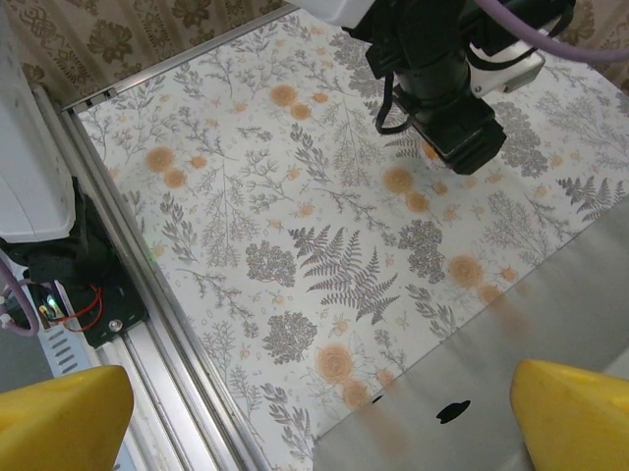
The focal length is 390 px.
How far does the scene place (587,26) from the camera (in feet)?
1.931

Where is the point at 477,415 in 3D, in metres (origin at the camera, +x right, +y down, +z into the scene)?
(0.172, 0.194, 0.409)

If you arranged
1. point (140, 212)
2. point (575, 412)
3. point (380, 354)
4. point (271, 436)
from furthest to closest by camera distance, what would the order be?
point (140, 212), point (380, 354), point (271, 436), point (575, 412)

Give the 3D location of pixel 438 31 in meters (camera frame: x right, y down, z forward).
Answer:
(0.077, -0.129, 0.240)

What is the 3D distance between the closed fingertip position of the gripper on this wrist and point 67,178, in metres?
0.345

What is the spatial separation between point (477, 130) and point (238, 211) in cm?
29.9

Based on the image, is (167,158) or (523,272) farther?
(167,158)

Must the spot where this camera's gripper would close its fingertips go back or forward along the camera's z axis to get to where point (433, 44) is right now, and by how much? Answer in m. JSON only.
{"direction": "forward", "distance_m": 0.156}

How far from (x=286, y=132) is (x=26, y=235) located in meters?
0.337

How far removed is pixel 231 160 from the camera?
1.746 feet

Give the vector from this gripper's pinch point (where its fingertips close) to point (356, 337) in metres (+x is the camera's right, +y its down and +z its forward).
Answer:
(0.044, 0.082, 0.349)

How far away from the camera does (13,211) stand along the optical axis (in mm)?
300

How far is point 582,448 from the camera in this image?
0.071 metres

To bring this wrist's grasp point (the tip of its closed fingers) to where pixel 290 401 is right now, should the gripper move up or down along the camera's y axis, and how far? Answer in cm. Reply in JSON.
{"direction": "down", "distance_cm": 14.6}

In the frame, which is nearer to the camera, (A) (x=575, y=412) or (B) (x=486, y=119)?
(A) (x=575, y=412)

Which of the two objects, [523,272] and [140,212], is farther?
[140,212]

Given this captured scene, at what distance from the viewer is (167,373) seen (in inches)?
16.81

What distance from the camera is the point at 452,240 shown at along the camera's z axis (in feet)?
1.595

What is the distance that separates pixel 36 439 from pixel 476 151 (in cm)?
40.1

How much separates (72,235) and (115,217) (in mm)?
146

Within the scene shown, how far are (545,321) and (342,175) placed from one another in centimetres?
30.7

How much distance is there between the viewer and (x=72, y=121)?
1.840 ft

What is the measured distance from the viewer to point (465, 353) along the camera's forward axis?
43.3 centimetres

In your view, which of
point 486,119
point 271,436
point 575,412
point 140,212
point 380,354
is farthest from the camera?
point 140,212

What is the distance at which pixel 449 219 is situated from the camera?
0.497m

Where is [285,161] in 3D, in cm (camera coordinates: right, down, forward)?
(-4.4, -10.2, 53.1)

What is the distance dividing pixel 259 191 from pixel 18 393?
1.469ft
